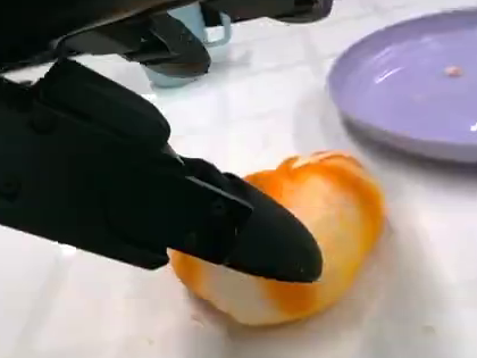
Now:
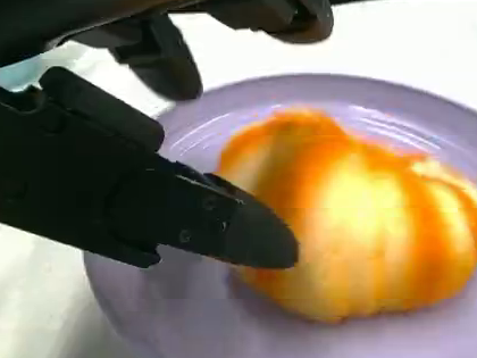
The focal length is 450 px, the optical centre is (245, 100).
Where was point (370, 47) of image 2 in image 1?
[451, 1]
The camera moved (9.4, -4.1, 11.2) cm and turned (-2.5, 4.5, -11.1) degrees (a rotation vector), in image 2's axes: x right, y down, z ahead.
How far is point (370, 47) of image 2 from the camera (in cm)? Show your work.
In image 1: (451, 1)
Lens distortion: small
Corrected for the turn = (451, 1) rotated by (2.5, -4.5, 11.1) degrees = (428, 21)
Shift in x = 428 - 370 = 58 px
Pixels from centre = 428 - 245 = 183 px
Depth = (focal length * move right - pixels from centre * move ahead) / shift = (450 * 9.4 - 183 * 11.2) / 58 = (4230 - 2049.6) / 58 = 2180.4 / 58 = 37.6 cm
